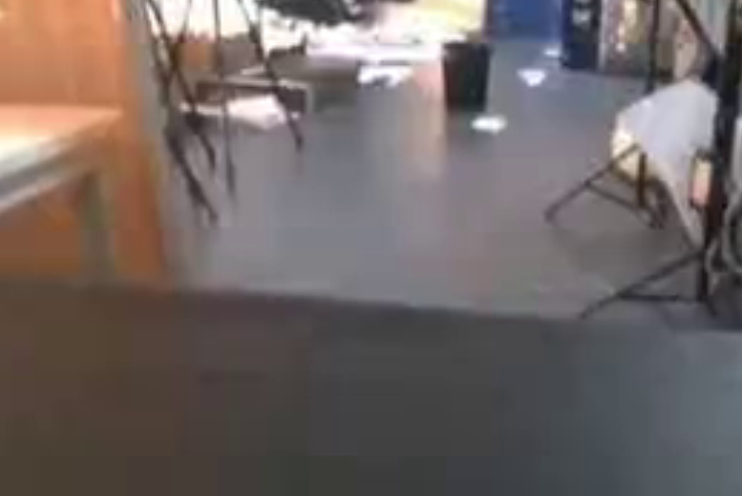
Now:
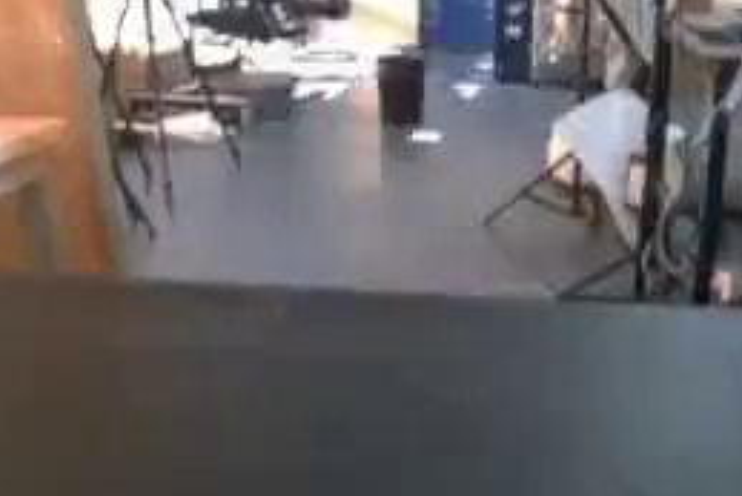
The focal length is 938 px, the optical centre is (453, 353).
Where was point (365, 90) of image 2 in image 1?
[429, 75]
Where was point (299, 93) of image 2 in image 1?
[363, 77]
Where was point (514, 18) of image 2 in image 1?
[582, 5]
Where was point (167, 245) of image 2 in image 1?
[228, 229]
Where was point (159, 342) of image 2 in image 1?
[192, 358]
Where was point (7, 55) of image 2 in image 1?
[68, 43]
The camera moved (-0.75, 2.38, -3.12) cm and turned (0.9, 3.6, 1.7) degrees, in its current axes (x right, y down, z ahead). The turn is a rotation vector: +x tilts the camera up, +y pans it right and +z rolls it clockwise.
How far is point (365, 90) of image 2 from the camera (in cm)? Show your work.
Match in image 1: (429, 75)
Lens distortion: small
Without the rotation = (429, 75) rotated by (-0.9, -3.6, -1.7) degrees = (362, 92)
Shift in x = 362 − 365 = -3 px, too small to triangulate
Depth ≈ 640.0 cm
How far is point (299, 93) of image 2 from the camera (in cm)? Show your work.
Match in image 1: (363, 77)
Lens distortion: small
Without the rotation = (363, 77) rotated by (-0.9, -3.6, -1.7) degrees = (296, 94)
Shift in x = 296 − 299 = -3 px, too small to triangulate
Depth ≈ 611.1 cm
